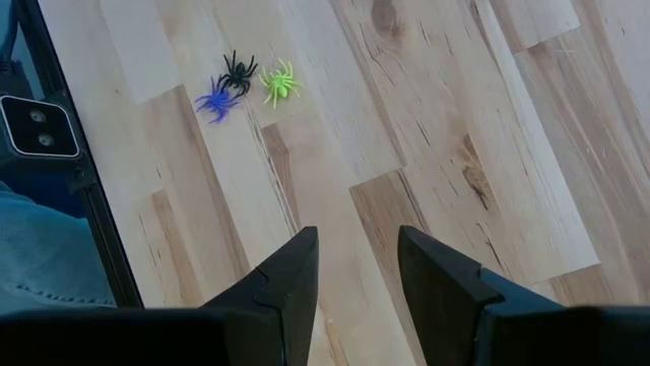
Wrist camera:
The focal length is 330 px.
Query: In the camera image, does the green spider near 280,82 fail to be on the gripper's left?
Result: no
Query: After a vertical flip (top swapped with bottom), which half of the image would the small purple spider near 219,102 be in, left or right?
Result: left
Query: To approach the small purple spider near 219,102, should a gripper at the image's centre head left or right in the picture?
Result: left
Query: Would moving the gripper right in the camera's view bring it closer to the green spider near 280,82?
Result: no
